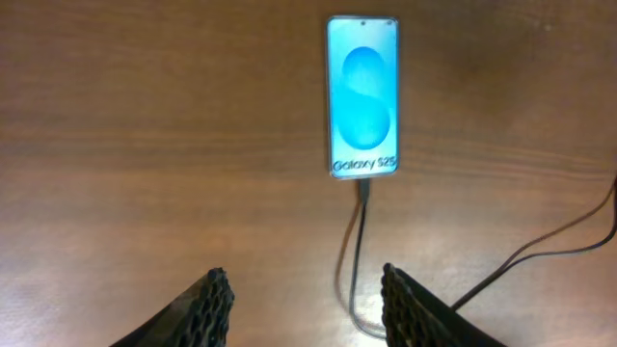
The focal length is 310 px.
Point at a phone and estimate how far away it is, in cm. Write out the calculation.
Position in the image: (362, 37)
Endpoints: (329, 97), (397, 97)
Size in pixels = 397 − 329 = 68 px
True size ≈ 6.7 cm
Depth = focal length × true size / size in pixels = 310 × 6.7 / 68 = 30.5 cm
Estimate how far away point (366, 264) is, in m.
0.333
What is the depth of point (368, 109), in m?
0.296
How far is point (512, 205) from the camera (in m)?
0.367
